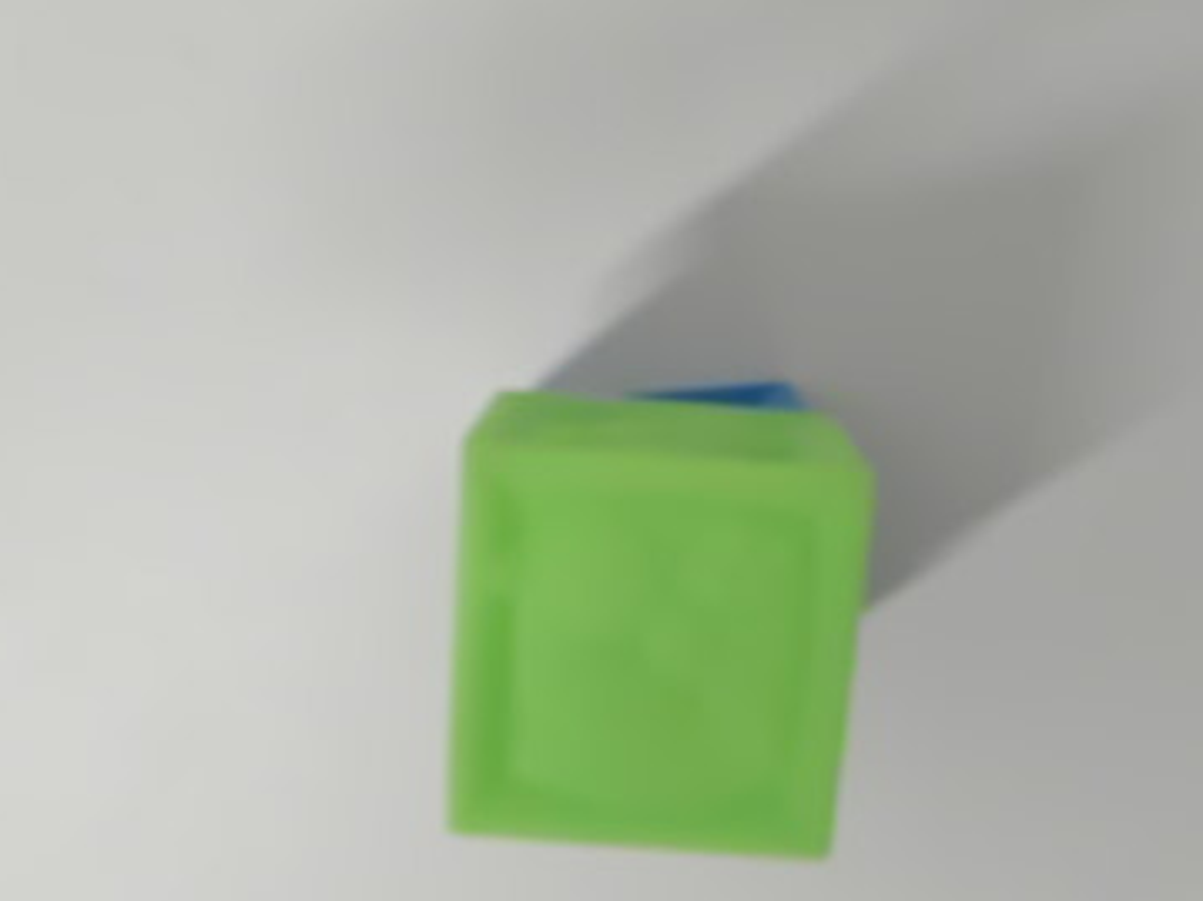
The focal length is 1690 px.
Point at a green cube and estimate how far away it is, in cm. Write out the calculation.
Location: (665, 554)
Edge pixels: (461, 609), (856, 636)
Span in pixels = √((856 - 461)² + (636 - 609)²) = 396 px
True span ≈ 5.3 cm
Distance from the camera = focal length × true span / span in pixels = 1690 × 5.3 / 396 = 22.6 cm
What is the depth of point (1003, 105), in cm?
30.3
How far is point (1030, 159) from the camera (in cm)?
30.6
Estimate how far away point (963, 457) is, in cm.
32.2
